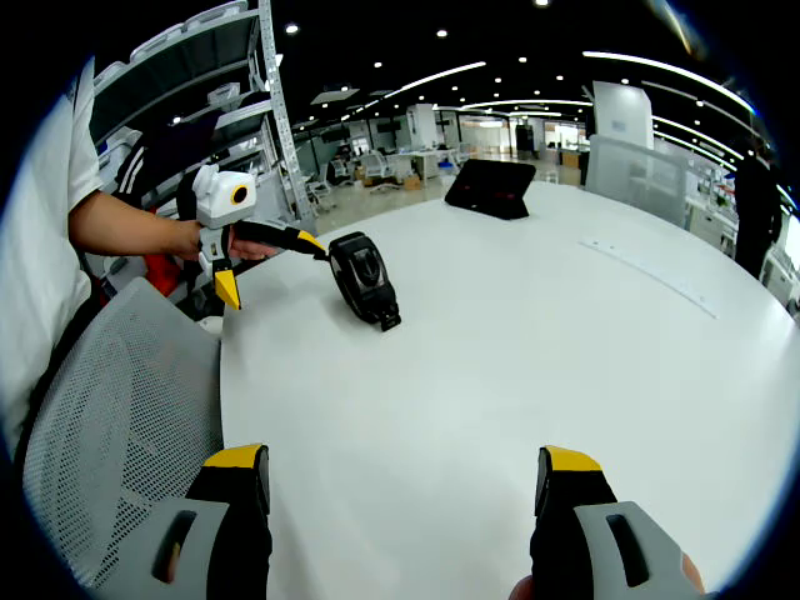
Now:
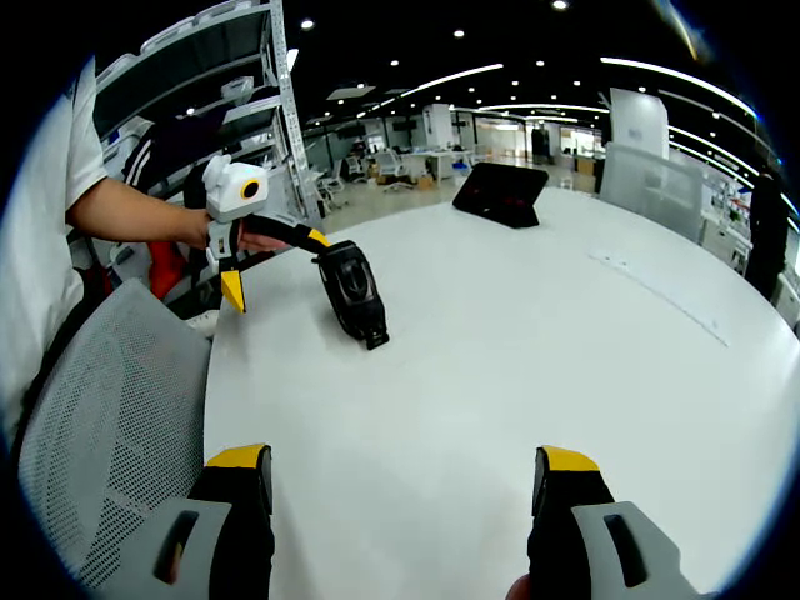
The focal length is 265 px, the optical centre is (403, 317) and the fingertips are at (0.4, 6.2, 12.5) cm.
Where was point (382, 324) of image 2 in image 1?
[394, 307]
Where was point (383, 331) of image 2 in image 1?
[395, 313]
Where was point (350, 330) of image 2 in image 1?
[363, 315]
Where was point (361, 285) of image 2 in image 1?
[374, 271]
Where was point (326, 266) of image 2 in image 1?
[339, 256]
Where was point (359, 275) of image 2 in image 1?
[372, 261]
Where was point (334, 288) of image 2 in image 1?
[346, 276]
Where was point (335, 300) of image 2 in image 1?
[347, 288]
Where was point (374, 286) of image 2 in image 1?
[385, 273]
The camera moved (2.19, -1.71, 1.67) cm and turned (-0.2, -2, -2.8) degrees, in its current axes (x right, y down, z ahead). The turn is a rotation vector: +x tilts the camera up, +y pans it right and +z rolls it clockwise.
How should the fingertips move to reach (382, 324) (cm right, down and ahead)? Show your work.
Same point in image 1: (394, 307)
Lens distortion: small
Corrected for the turn = (394, 307) rotated by (0.2, 2, 2.8) degrees = (404, 306)
Disparity in x = 404 − 382 = 22 px
Pixels from centre = 404 − 403 = 1 px
Depth = (focal length × move right − pixels from centre × move ahead) ÷ disparity = (265 × 2.19 − 1 × 1.67) ÷ 22 = (580.35 − 1.67) ÷ 22 = 578.68 ÷ 22 = 26.3 cm
Right of the camera = (x − centre x) × depth ÷ focal length = (382 − 403) × 26.3 ÷ 265 = -2.1 cm
Down from the camera = (y − centre y) × depth ÷ focal length = (324 − 317) × 26.3 ÷ 265 = 0.7 cm
From the fingertips = (right, down, depth) − fingertips = (-2.1, 0.7, 26.3) − (0.4, 6.2, 12.5) = (-2.5, -5.5, 13.8) cm
Would closing now pinch that exact spot? no
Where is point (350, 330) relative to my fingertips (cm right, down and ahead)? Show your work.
Same point in image 1: (363, 315)
Lens distortion: small
Corrected for the turn = (363, 315) rotated by (0.2, 2, 2.8) degrees = (373, 312)
Disparity in x = 373 − 350 = 23 px
Pixels from centre = 373 − 403 = -30 px
Depth = (focal length × move right − pixels from centre × move ahead) ÷ disparity = (265 × 2.19 − (-30) × 1.67) ÷ 23 = (580.35 − (-50.1)) ÷ 23 = 630.45 ÷ 23 = 27.4 cm
Right of the camera = (x − centre x) × depth ÷ focal length = (350 − 403) × 27.4 ÷ 265 = -5.5 cm
Down from the camera = (y − centre y) × depth ÷ focal length = (330 − 317) × 27.4 ÷ 265 = 1.3 cm
From the fingertips = (right, down, depth) − fingertips = (-5.5, 1.3, 27.4) − (0.4, 6.2, 12.5) = (-5.9, -4.9, 14.9) cm
Would closing now pinch that exact spot? no
